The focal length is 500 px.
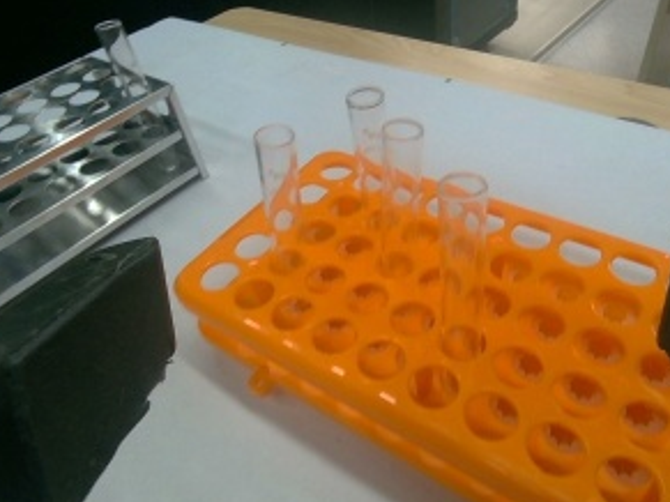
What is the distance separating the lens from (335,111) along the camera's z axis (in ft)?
1.382

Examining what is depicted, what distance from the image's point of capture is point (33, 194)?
313 mm

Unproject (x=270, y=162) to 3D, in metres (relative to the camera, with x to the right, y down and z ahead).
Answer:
(-0.023, -0.033, 0.188)

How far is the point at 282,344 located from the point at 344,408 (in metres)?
0.037

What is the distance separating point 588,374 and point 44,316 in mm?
166

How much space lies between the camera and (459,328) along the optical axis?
7.30 inches

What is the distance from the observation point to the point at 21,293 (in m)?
0.312

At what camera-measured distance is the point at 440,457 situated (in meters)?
0.167

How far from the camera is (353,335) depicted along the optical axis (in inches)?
7.82

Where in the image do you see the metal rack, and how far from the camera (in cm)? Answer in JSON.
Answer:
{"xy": [1, 171], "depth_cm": 28.2}

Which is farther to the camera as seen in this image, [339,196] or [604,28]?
[604,28]

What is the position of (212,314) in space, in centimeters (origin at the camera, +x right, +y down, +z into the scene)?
(-5.2, 2.8, 22.1)

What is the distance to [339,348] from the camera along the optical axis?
0.644 feet

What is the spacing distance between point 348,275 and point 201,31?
48.2 cm

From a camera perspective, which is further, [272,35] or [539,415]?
[272,35]

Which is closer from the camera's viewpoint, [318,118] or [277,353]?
[277,353]

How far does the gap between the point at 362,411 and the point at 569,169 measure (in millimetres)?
232

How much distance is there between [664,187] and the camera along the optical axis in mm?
295
